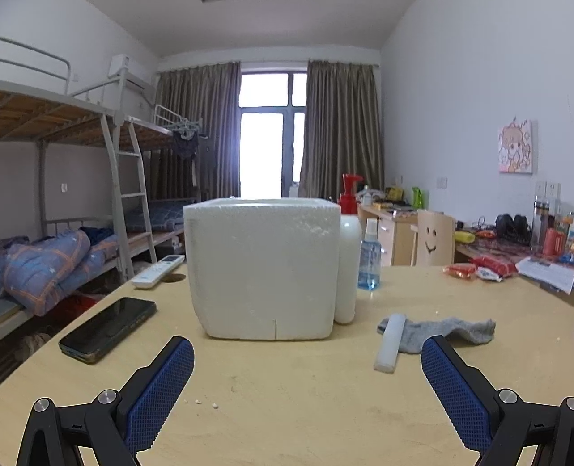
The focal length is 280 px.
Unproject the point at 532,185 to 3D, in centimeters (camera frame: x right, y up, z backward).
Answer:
(124.0, 28.4, -98.0)

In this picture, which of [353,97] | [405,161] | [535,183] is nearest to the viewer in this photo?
[535,183]

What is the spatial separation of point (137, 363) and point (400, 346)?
0.305m

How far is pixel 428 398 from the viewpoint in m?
0.198

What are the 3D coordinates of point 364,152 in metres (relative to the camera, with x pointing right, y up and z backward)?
(1.051, 1.131, -3.605)

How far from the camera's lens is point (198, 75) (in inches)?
137.56

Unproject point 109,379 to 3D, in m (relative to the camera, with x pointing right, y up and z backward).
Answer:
(-0.192, -0.147, -0.215)

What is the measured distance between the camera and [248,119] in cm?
377.5

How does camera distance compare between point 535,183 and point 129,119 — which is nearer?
point 535,183

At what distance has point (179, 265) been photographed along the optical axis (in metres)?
0.601

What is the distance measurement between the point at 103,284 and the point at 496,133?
3187mm

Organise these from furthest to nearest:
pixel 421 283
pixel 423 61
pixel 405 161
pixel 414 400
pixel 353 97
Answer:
pixel 353 97, pixel 405 161, pixel 423 61, pixel 421 283, pixel 414 400

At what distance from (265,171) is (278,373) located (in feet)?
12.449

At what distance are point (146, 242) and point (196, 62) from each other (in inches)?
119.87

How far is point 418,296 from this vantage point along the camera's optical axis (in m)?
0.441

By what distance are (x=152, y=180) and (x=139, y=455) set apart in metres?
4.231

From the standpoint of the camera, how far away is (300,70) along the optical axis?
139.68 inches

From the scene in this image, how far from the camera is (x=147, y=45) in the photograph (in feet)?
9.927

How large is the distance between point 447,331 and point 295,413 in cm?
20.0

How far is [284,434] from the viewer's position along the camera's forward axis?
17.3 cm

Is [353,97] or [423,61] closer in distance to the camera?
[423,61]

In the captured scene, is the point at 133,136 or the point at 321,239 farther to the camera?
the point at 133,136

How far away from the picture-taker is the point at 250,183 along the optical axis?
3.925 metres
